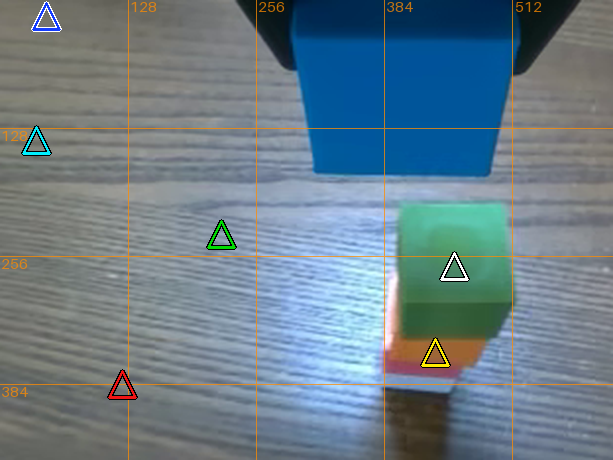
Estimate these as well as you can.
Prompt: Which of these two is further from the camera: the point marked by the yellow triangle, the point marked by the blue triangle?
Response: The point marked by the blue triangle

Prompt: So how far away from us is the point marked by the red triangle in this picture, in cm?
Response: 24.7 centimeters

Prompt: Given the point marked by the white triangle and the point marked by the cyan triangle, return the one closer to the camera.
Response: The point marked by the white triangle

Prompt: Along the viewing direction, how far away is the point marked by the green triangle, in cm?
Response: 27.1 centimeters

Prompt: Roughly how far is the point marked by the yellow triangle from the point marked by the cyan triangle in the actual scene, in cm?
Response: 20.9 centimeters

